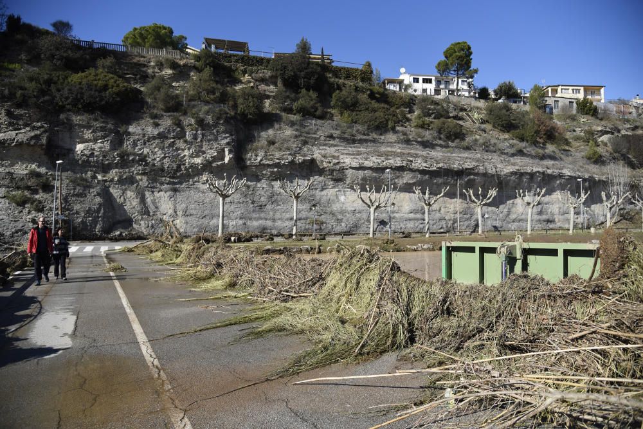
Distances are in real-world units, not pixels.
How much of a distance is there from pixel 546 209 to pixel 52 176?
54.0 meters

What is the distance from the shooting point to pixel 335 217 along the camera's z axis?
155 ft

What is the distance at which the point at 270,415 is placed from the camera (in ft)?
14.0

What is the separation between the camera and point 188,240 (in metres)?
26.2

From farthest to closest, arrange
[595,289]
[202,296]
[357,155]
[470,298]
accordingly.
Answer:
1. [357,155]
2. [202,296]
3. [470,298]
4. [595,289]

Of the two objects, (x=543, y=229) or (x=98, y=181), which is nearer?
(x=98, y=181)

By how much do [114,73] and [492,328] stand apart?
5226 cm

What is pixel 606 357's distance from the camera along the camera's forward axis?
159 inches

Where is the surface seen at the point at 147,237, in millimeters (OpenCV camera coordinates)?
(-16079, 2140, 41406)

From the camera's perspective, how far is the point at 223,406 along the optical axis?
4.47m

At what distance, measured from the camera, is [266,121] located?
50.5 metres

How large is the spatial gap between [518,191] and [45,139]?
5022cm

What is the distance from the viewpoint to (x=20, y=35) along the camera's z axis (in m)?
49.0

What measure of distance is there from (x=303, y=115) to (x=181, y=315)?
153ft

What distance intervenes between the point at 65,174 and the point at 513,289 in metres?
43.5

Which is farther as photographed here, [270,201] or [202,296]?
[270,201]

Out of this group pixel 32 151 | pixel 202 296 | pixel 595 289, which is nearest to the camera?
pixel 595 289

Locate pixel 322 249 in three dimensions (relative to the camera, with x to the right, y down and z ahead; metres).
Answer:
(0.05, 1.99, 25.16)

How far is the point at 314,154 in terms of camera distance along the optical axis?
1886 inches

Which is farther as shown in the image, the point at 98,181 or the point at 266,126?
the point at 266,126

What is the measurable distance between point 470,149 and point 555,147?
15376 millimetres

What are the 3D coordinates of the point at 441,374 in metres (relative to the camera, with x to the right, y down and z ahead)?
(1.32, 1.76, 4.94)

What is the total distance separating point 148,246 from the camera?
27.2 meters
